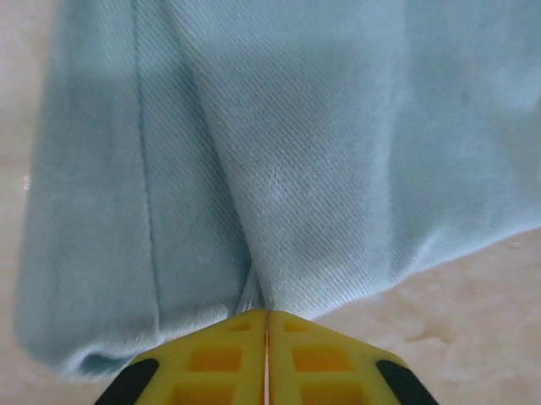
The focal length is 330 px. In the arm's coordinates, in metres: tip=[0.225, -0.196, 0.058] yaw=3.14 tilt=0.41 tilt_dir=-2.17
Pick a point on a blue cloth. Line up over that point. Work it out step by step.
Blue cloth: pixel (292, 155)
Spot straight below the gripper: (254, 301)
Gap right in the picture ≈ 0.011 m
Gap up in the picture ≈ 0.049 m
Picture right, in the arm's axes = (cos(yaw), sin(yaw)) = (cos(3.14), sin(3.14)) = (-1.000, 0.002)
Picture up, in the arm's axes = (-sin(yaw), cos(yaw)) = (-0.002, -1.000)
Move = gap right × picture right + gap up × picture up = 0.011 × (-1.000, 0.002) + 0.049 × (-0.002, -1.000) = (-0.011, -0.049) m
Target = tip + move = (0.225, -0.196) + (-0.011, -0.049) = (0.214, -0.245) m
Length of the move = √((-0.011)² + (-0.049)²) = 0.050 m
Lined up to begin with (within 0.02 m)? 0.050 ≥ 0.02, so no
